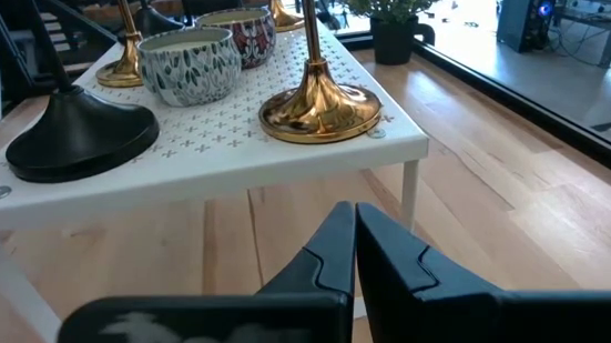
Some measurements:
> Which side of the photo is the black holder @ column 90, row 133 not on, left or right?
Right.
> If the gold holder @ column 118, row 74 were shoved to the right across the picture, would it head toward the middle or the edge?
The middle.
